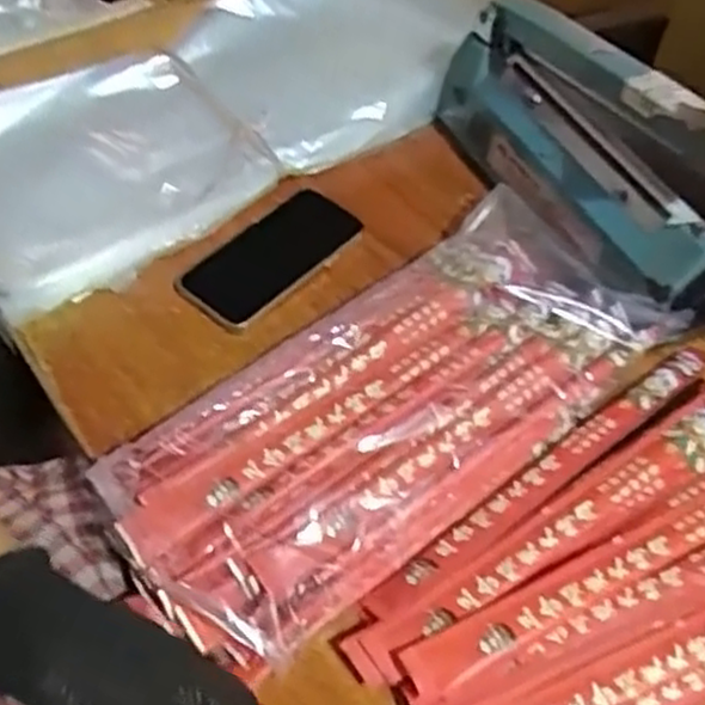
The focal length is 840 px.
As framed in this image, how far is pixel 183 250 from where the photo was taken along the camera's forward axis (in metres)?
0.66

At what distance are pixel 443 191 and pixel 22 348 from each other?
14.15 inches

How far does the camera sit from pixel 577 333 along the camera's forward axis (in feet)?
1.85

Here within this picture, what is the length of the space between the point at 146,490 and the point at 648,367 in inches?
13.95

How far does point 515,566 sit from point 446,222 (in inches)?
11.91

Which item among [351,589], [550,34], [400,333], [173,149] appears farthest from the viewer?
[173,149]

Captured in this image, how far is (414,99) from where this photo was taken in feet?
2.31

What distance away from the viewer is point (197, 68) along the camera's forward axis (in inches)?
29.91

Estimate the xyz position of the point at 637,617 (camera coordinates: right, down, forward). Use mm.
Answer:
(160, 149, 474)

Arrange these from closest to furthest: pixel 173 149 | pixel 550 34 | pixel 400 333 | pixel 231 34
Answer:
pixel 400 333
pixel 550 34
pixel 173 149
pixel 231 34

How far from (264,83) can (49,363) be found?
1.063ft

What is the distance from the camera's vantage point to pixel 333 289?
0.65 meters

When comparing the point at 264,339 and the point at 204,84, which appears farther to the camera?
the point at 204,84

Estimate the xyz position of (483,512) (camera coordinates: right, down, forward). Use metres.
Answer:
(0.081, 0.099, 0.521)

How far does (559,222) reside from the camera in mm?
646

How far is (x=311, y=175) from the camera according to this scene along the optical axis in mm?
703

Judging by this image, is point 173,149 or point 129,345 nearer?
point 129,345

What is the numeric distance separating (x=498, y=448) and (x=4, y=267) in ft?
1.26

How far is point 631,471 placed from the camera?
1.726ft

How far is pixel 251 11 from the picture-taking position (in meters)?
0.81

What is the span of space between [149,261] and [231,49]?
0.828ft

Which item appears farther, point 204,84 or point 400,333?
point 204,84

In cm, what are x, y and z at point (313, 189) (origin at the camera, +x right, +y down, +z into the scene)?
(-3.3, -13.6, 70.6)
